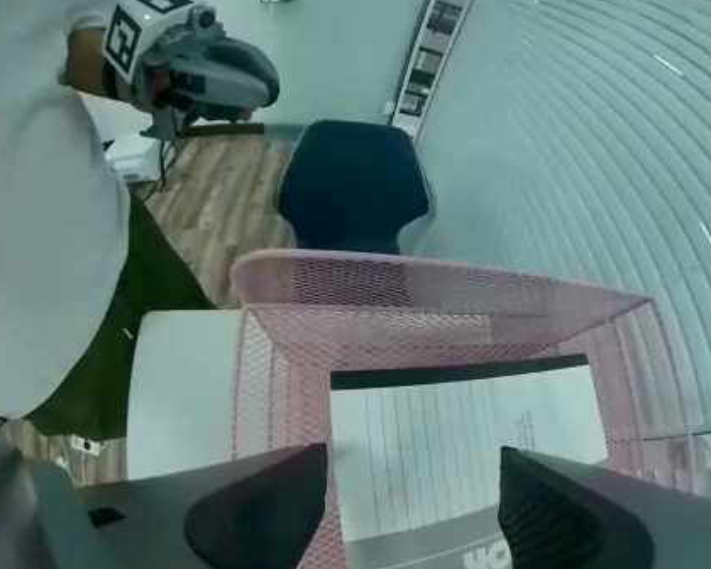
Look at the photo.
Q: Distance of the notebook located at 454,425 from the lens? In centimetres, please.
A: 13.9
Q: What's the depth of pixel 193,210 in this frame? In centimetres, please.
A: 173.4
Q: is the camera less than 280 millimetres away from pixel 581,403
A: Yes.
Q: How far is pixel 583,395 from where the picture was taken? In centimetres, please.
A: 13.8
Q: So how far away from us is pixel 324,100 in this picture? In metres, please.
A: 1.682
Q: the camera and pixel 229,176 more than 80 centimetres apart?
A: Yes.
